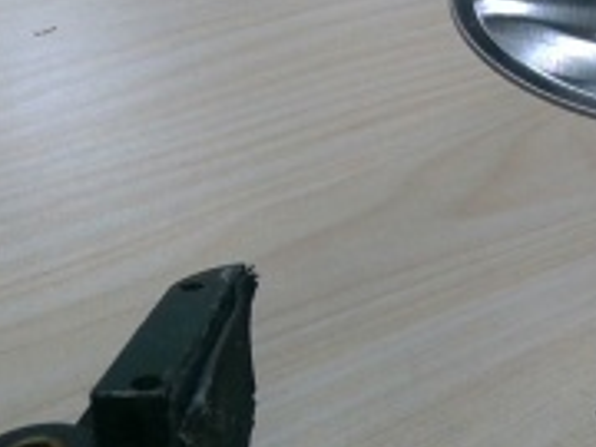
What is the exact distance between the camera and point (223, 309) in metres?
0.092

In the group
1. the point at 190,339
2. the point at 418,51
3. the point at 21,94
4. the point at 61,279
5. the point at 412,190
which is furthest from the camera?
the point at 418,51

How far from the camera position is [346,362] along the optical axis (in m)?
0.193

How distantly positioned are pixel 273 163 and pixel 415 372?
0.299 ft

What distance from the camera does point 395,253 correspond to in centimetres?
22.0

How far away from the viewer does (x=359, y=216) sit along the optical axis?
0.758 feet

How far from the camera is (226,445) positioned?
0.087m

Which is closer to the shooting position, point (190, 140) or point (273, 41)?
point (190, 140)

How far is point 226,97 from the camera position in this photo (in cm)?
27.0

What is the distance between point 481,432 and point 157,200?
12.2cm

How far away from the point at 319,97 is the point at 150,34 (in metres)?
0.075

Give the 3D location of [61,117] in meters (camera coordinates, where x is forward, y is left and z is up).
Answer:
(0.260, 0.081, 0.036)

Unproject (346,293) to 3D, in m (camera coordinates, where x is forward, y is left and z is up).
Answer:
(0.210, -0.014, -0.020)

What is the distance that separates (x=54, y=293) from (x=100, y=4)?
14.8cm

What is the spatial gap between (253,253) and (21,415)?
0.251 feet

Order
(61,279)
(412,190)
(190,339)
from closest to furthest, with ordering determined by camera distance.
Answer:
1. (190,339)
2. (61,279)
3. (412,190)

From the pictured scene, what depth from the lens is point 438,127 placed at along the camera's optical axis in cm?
26.2

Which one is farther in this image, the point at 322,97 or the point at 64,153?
the point at 322,97

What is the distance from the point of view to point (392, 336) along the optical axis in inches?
7.86

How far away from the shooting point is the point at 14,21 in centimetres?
29.9

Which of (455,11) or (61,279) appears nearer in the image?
(61,279)

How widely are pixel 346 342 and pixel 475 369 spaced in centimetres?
3.6

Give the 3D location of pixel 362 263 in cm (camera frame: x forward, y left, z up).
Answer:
(21.7, -2.0, -1.2)
